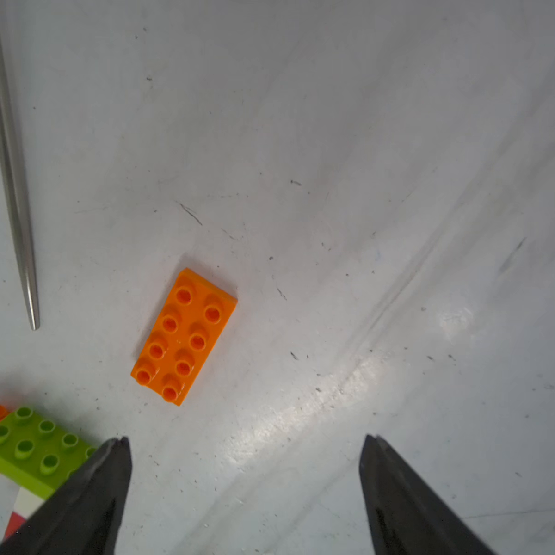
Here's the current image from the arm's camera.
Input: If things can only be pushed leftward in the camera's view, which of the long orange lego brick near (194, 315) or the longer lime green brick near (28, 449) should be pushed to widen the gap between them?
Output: the longer lime green brick
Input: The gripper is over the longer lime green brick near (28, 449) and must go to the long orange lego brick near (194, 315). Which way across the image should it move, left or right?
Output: right
